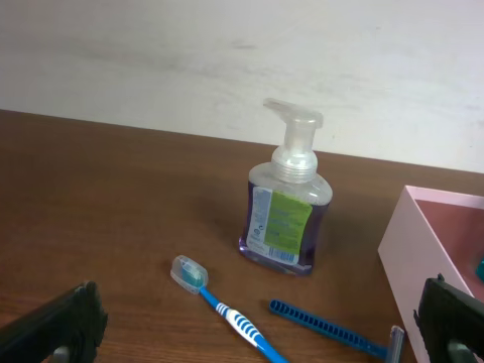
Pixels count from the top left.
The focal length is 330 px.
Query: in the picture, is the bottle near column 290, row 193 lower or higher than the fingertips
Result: higher
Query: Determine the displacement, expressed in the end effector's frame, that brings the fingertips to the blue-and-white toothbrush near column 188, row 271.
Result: left by 70 mm, down by 134 mm and forward by 163 mm
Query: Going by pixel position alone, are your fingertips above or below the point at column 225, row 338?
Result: above
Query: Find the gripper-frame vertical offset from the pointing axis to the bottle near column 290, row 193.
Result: down by 64 mm
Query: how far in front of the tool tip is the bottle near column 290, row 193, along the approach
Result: 186 mm
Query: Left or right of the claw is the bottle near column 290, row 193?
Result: right
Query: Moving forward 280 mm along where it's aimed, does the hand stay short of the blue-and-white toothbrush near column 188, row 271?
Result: no
